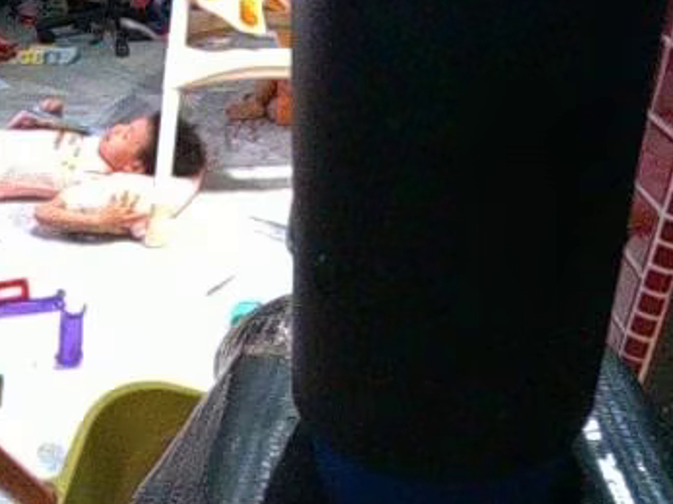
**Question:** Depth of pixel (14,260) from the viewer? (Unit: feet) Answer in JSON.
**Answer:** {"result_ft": 5.0}

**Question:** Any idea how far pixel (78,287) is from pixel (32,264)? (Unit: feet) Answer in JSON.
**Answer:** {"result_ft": 0.4}

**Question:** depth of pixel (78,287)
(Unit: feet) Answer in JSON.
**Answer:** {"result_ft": 4.8}

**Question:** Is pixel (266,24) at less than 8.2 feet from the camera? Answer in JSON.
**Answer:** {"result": true}

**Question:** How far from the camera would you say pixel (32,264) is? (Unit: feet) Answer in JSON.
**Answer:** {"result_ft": 5.0}

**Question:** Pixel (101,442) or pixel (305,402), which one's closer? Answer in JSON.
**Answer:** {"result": "pixel (305,402)"}

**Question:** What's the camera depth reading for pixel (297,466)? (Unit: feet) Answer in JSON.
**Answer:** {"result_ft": 0.2}

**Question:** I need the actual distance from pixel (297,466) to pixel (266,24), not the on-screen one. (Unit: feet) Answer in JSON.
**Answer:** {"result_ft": 5.5}

